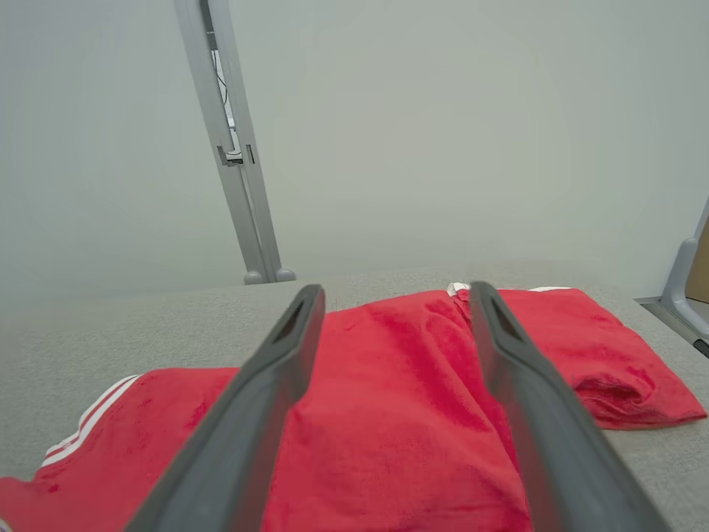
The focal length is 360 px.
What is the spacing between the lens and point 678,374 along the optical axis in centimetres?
30.6

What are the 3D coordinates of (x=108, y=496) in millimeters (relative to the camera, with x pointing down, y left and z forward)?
(142, 151, 227)

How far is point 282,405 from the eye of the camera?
79mm

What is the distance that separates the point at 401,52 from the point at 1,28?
0.655m

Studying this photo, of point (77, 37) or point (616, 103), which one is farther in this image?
point (616, 103)

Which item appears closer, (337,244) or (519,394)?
(519,394)

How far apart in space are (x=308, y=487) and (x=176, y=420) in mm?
111

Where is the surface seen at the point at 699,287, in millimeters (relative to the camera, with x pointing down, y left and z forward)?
(64, -999, 956)

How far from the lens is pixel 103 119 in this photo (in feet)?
2.157

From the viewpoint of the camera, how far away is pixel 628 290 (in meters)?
0.861

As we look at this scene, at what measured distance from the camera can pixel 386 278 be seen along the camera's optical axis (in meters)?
0.492

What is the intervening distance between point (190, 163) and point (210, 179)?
1.70 inches

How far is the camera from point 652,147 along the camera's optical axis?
0.691m

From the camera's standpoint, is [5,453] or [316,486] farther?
[5,453]

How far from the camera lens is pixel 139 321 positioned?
43.8cm

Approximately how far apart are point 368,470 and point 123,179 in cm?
72.7

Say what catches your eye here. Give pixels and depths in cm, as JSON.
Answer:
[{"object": "grey fabric-covered desk", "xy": [59, 333], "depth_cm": 43.0}]

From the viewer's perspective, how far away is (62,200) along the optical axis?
0.726 meters
